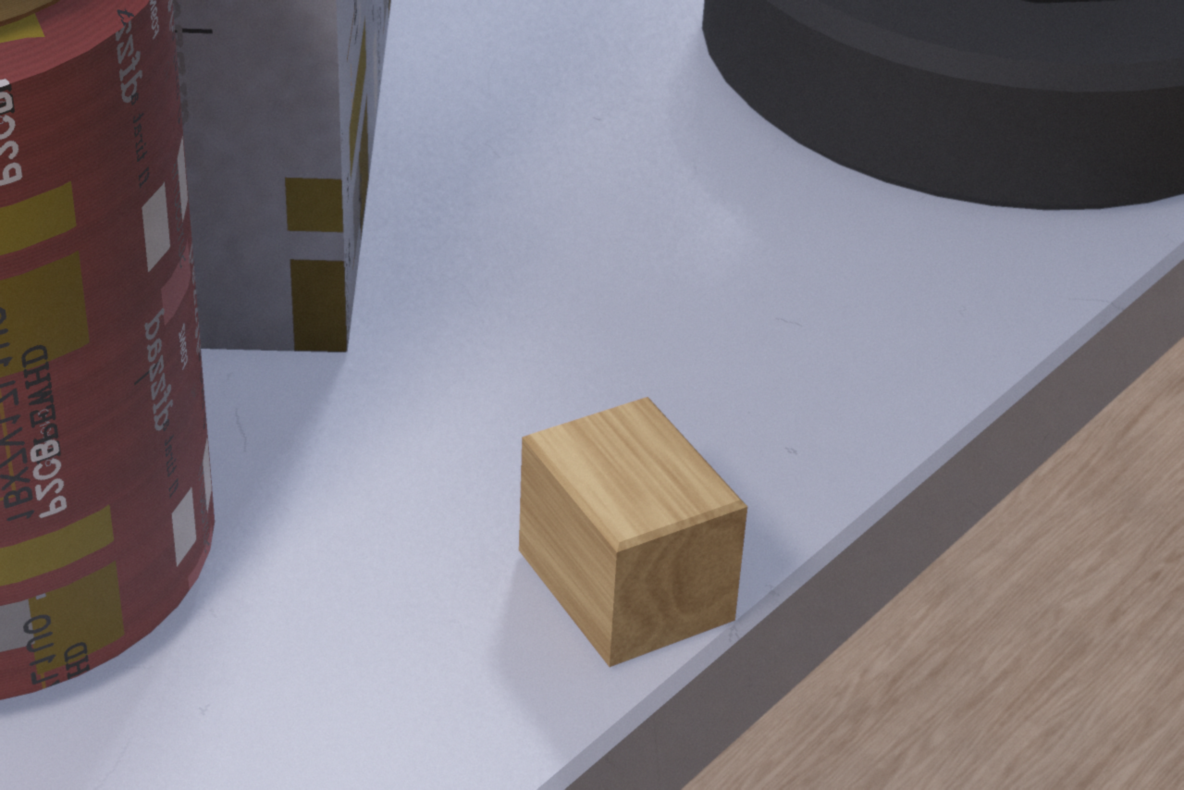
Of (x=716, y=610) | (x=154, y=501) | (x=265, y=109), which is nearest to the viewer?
(x=154, y=501)

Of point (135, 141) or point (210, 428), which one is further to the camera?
point (210, 428)

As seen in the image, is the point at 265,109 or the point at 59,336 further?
the point at 265,109

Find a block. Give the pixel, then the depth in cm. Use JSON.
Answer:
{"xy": [630, 529], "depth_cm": 35.2}

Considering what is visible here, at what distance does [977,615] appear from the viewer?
171.2cm

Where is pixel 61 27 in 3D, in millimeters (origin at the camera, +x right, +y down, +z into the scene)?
(-68, -47, 293)

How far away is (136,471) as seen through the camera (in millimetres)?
340

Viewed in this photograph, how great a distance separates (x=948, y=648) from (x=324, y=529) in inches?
52.76

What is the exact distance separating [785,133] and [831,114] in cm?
1.8

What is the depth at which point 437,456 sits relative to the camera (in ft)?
1.331

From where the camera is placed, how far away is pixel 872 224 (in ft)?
1.541

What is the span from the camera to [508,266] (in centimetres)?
45.2

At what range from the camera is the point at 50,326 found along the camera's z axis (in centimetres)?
31.2

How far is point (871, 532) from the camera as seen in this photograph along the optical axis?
0.400 metres

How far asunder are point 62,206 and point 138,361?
1.33 inches

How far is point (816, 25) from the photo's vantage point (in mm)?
470

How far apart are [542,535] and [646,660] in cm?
2.7

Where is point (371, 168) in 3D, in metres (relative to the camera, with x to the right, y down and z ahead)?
(-0.046, -0.047, 0.478)
